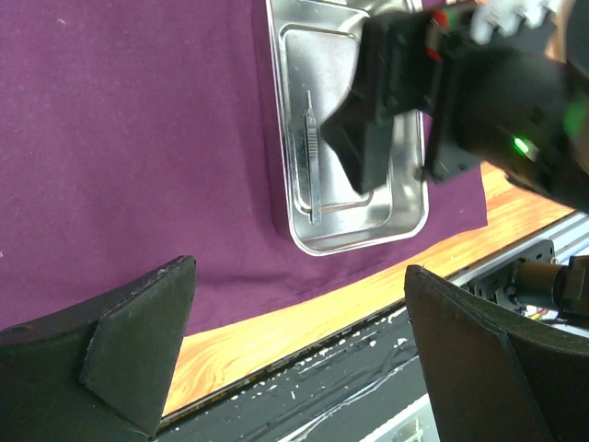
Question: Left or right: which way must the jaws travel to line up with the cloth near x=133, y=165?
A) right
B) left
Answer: B

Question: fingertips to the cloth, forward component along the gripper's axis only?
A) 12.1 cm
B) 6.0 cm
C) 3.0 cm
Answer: A

